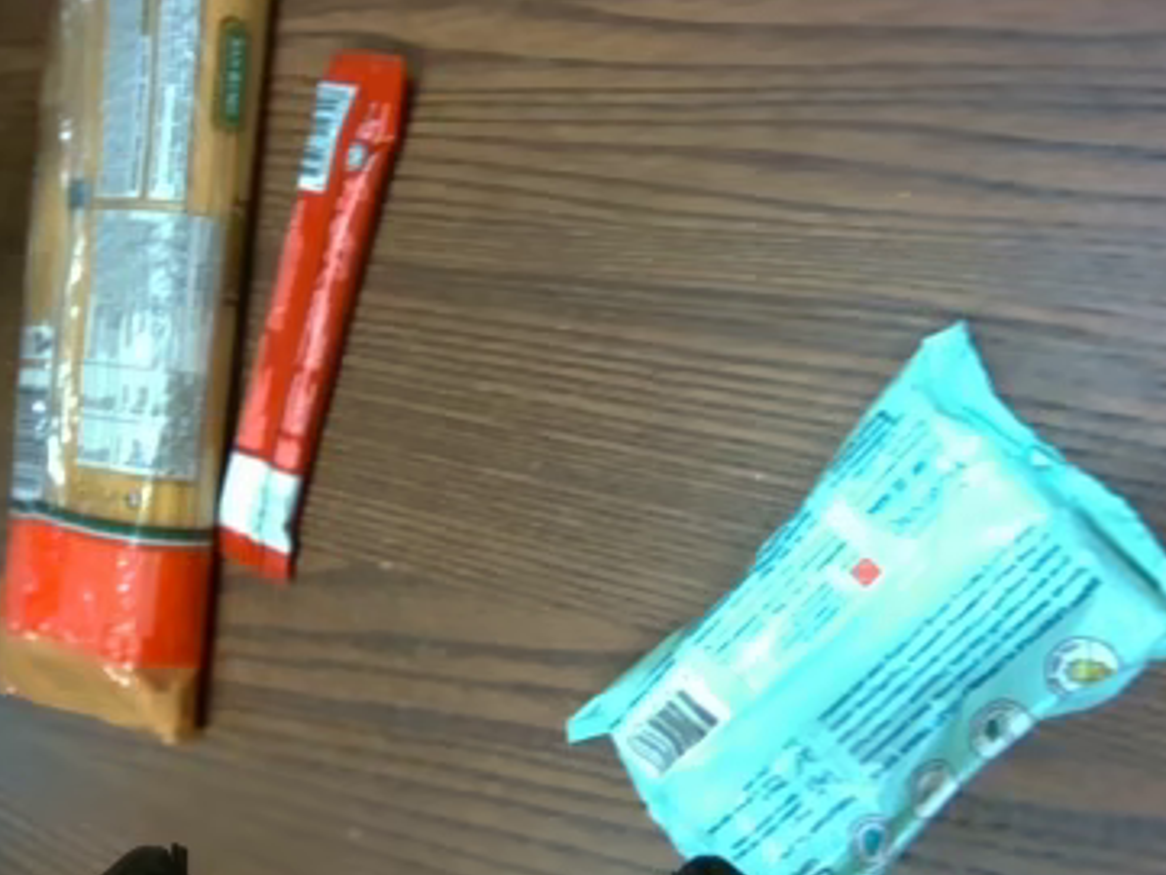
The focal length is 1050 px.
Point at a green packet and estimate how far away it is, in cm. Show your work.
Position in the image: (967, 595)
Opposite edges: (688, 857), (1088, 476)
Size in the image = √((1088 − 688)² + (857 − 476)²) = 552 px
Physical size ≈ 11.8 cm
Distance from the camera = focal length × physical size / size in the image = 1050 × 11.8 / 552 = 22.4 cm
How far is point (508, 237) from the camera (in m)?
0.290
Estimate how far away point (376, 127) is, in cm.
30.2
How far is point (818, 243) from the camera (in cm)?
24.9
